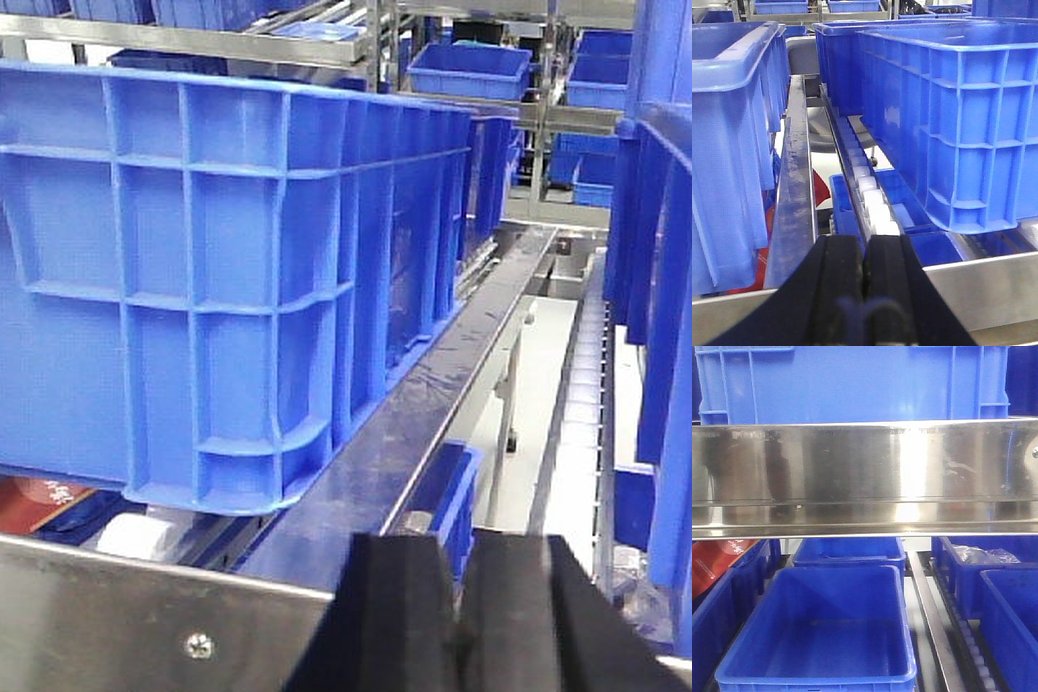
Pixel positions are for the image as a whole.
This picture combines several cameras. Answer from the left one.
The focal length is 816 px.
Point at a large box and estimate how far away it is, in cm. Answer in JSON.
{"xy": [226, 265], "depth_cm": 29.4}
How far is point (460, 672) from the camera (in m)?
0.084
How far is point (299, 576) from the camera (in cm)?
27.3
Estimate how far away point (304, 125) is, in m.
0.290
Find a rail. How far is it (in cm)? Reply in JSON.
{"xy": [78, 633], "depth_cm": 26.2}
